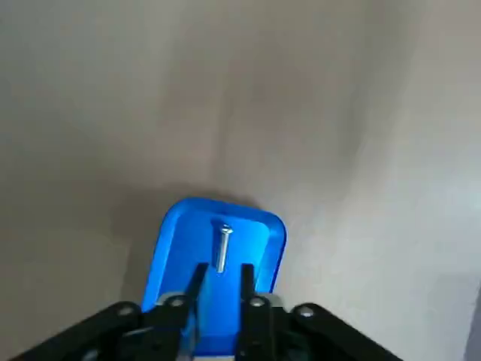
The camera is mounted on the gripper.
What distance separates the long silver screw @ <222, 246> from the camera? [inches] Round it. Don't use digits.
seven inches
